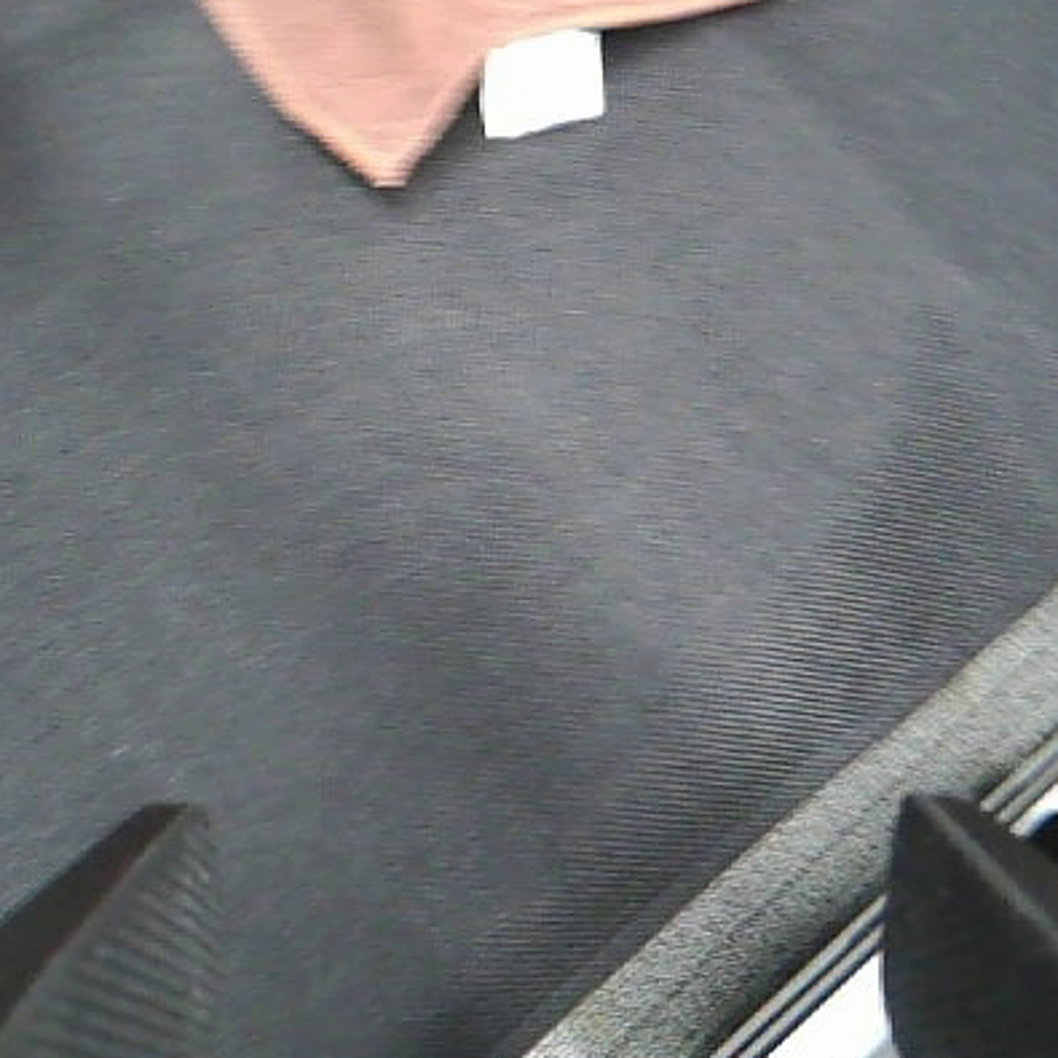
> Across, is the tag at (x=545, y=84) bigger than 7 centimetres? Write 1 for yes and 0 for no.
0
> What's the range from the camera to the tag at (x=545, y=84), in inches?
14.5
